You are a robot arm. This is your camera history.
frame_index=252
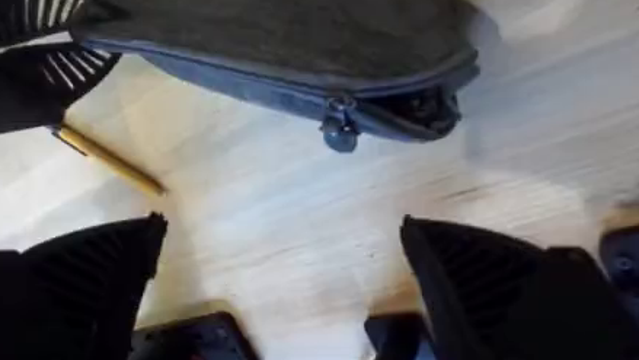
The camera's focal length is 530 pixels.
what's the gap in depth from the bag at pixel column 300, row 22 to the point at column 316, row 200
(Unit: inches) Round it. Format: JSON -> {"estimate_in": 5}
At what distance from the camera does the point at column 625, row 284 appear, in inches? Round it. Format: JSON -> {"estimate_in": 12}
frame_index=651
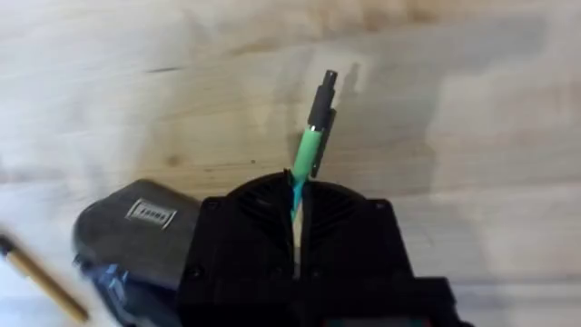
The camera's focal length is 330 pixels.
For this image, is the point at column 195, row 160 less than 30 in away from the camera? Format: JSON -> {"estimate": true}
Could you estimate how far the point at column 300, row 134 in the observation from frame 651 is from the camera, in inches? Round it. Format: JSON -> {"estimate_in": 12}
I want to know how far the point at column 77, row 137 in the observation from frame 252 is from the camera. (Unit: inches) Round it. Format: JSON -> {"estimate_in": 18}
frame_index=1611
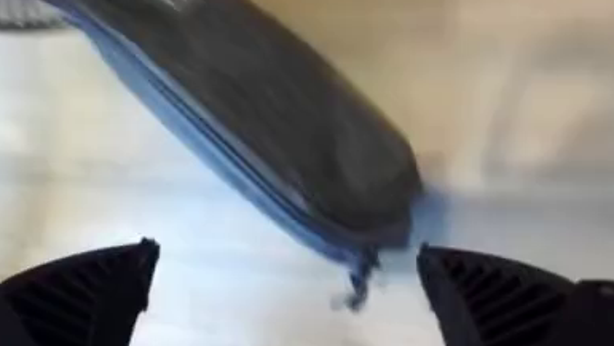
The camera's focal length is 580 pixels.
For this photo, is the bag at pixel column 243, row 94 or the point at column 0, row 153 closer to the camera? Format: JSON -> {"estimate": "bag at pixel column 243, row 94"}
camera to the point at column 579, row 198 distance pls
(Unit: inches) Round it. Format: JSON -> {"estimate_in": 12}
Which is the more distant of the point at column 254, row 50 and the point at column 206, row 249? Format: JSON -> {"estimate": "point at column 206, row 249"}
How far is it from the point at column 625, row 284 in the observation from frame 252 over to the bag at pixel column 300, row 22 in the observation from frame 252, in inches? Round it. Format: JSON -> {"estimate_in": 9}
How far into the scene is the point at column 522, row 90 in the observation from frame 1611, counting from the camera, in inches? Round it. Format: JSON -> {"estimate_in": 12}
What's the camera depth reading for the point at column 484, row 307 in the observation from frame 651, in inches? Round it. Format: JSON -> {"estimate_in": 12}
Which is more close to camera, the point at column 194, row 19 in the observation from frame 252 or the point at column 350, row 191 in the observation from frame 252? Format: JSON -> {"estimate": "point at column 194, row 19 in the observation from frame 252"}
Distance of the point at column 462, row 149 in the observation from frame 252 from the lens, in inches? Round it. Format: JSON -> {"estimate_in": 13}
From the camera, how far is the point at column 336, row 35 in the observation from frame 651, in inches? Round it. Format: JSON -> {"estimate_in": 11}
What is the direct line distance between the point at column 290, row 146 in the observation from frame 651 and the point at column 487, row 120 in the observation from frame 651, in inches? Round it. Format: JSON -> {"estimate_in": 7}
